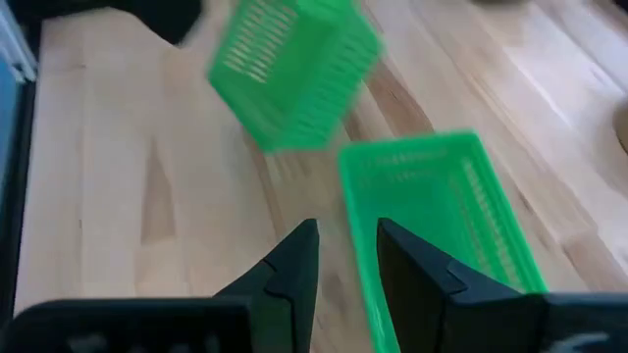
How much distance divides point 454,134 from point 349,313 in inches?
6.55

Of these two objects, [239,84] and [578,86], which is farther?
[578,86]

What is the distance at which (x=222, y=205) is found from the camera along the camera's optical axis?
0.965ft

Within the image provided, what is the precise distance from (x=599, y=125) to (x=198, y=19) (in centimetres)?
39.4

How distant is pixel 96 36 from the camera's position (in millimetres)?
399

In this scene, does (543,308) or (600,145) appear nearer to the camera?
(543,308)

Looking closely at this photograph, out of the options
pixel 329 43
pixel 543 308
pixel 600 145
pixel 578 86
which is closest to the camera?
pixel 543 308

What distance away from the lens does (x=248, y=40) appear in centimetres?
21.7

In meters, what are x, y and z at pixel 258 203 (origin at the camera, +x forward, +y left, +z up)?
(0.295, 0.055, -0.024)

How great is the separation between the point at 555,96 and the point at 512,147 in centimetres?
9.4

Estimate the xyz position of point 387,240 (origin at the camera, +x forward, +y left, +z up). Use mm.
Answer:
(91, -20, -18)

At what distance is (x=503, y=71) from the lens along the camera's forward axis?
0.366 meters

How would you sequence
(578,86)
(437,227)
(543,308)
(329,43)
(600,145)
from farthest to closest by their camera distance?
(578,86)
(600,145)
(437,227)
(329,43)
(543,308)

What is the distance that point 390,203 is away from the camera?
291 millimetres

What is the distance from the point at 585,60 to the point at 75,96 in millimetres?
592

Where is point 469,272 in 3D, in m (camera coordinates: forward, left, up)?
(0.069, -0.033, -0.021)

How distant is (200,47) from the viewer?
0.388m

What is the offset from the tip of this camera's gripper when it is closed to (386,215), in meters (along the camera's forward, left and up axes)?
(0.177, -0.050, -0.015)

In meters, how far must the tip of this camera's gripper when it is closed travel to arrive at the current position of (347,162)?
0.153

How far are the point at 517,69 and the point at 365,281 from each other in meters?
0.320

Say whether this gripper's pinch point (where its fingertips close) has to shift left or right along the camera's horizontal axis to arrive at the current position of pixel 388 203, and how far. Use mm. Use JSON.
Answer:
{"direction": "right", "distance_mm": 53}

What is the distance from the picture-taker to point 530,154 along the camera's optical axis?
0.315 meters

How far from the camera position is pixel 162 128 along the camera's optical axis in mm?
334

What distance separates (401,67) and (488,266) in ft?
0.771

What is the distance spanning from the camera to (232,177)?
0.307 meters

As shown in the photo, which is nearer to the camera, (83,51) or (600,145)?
(600,145)

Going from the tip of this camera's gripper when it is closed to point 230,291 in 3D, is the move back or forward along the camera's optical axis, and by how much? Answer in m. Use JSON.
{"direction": "back", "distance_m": 0.050}
